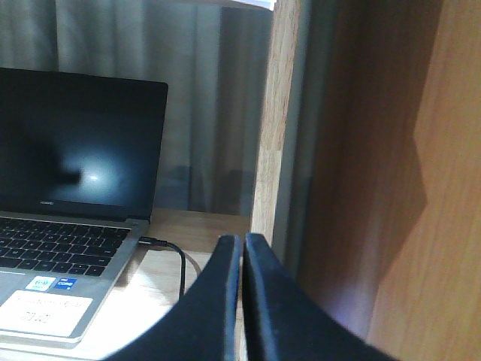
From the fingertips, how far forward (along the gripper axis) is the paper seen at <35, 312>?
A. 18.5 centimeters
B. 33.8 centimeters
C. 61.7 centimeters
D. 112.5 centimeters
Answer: A
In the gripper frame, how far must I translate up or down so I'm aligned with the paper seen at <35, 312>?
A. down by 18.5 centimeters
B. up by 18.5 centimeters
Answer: A
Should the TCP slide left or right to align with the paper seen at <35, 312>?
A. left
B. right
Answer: A
